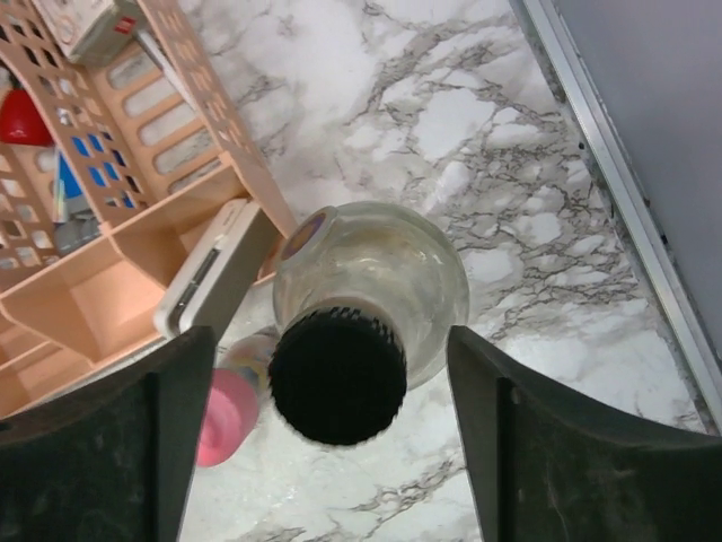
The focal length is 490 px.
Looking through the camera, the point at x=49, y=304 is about 31.1 cm away.
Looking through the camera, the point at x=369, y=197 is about 34.7 cm away.
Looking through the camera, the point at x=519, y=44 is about 33.3 cm away.
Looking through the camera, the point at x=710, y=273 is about 33.0 cm away.
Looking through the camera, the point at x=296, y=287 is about 19.5 cm away.
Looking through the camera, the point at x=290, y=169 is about 35.0 cm away.
